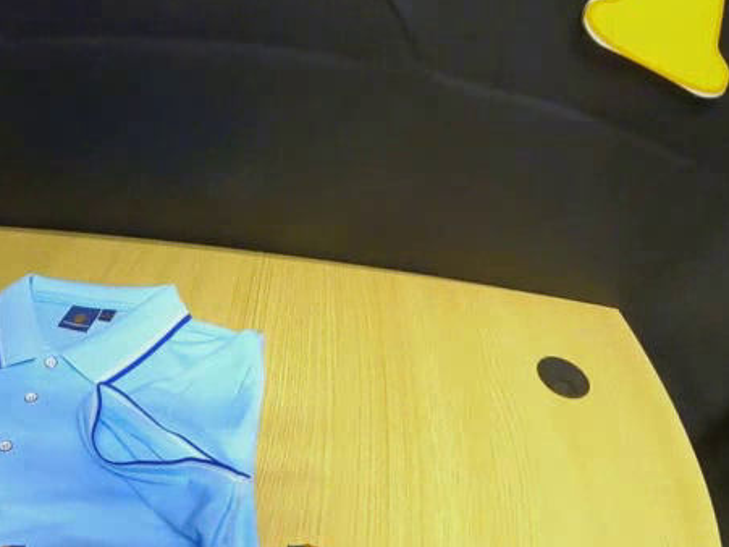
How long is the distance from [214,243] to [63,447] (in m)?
0.29

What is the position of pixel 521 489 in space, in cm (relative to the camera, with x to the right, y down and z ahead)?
(11.1, 14.3, 29.5)

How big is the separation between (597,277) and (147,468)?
481mm

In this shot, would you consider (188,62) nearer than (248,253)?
Yes

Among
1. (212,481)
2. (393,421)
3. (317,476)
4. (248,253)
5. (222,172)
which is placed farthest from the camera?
(248,253)

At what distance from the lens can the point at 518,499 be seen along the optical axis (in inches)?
11.32

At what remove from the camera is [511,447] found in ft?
1.07

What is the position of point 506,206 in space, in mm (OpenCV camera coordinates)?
(134, -69, 463)

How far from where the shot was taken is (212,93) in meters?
0.36

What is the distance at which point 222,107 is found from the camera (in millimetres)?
376

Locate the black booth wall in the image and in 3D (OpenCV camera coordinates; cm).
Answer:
(251, 104), at (-7.7, -14.9, 37.7)

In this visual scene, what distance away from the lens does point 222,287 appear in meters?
0.44

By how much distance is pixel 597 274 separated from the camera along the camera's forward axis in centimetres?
52.0

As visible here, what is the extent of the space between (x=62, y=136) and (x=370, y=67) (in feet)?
0.88

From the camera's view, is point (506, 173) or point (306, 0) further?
point (506, 173)

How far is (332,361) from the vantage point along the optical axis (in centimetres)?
37.3

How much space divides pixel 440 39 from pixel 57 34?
0.28 m

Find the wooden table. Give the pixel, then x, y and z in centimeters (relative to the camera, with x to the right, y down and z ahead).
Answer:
[443,379], at (6.2, 8.5, 37.7)

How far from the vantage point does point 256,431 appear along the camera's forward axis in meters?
0.29

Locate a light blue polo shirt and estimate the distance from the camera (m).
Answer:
(25, 463), 0.225 m
